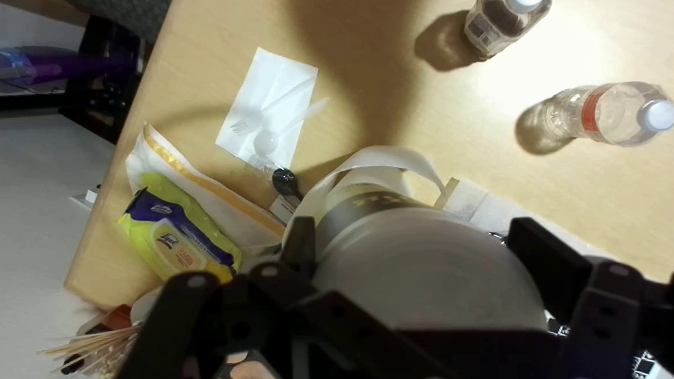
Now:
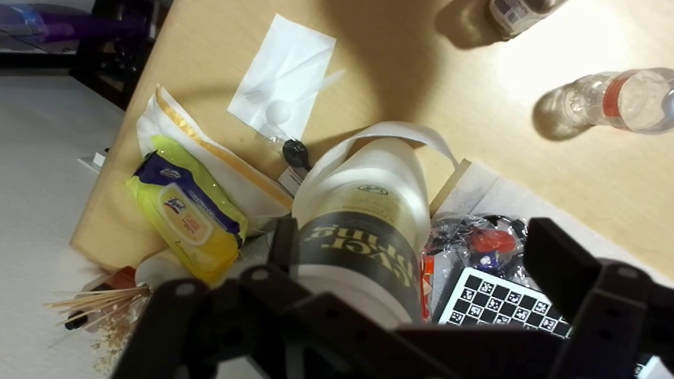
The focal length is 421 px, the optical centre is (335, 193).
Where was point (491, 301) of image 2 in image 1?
hidden
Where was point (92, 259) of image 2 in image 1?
[86, 299]
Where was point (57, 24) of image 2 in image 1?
[44, 65]
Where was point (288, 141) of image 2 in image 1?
[277, 170]
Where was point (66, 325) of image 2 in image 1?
[63, 370]
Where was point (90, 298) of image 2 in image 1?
[85, 342]
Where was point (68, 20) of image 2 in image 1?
[55, 60]
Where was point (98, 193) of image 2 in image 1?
[90, 233]
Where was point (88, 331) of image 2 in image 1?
[84, 375]
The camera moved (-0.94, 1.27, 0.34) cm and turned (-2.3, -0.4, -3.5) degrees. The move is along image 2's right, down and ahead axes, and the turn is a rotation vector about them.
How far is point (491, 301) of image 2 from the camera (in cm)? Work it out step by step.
In image 1: hidden, so can't triangulate
Estimated depth ≈ 59.6 cm
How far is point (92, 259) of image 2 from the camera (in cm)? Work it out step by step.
In image 1: (86, 299)
Lens distortion: small
With the camera's turn undone = (86, 299) rotated by (2.3, 0.4, 3.5) degrees = (87, 266)
Disparity in y = 266 - 259 = 7 px, too small to triangulate
Estimated depth ≈ 77.1 cm
